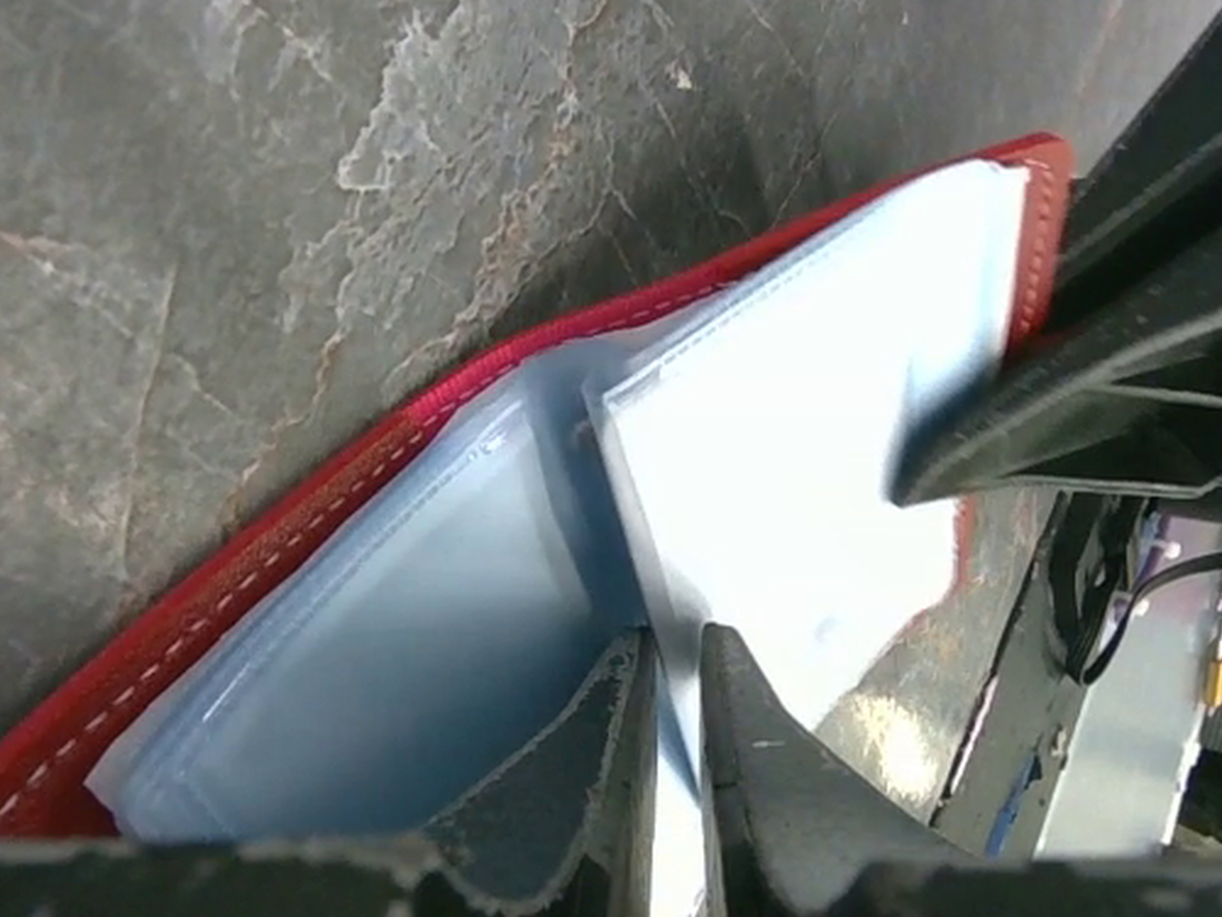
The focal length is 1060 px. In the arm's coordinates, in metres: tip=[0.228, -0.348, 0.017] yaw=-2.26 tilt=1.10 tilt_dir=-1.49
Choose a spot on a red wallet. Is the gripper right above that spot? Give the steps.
Red wallet: at (13, 798)
Where the gripper would land: (615, 632)
Offset right in the picture ≈ -0.083 m
Offset up in the picture ≈ 0.009 m (measured in the arm's xy plane; from this camera angle, the point appears below the landing spot)
Picture right, in the arm's axes = (cos(yaw), sin(yaw)) = (cos(-2.26), sin(-2.26)) = (-0.636, -0.772)
Picture up, in the arm's axes = (-sin(yaw), cos(yaw)) = (0.772, -0.636)
Move = offset right × picture right + offset up × picture up = -0.083 × (-0.636, -0.772) + 0.009 × (0.772, -0.636) = (0.060, 0.058) m
New position = tip + move = (0.228, -0.348) + (0.060, 0.058) = (0.288, -0.290) m
Length of the move = √(0.060² + 0.058²) = 0.083 m
Lined up (within 0.02 m)? 0.083 ≥ 0.02, so no
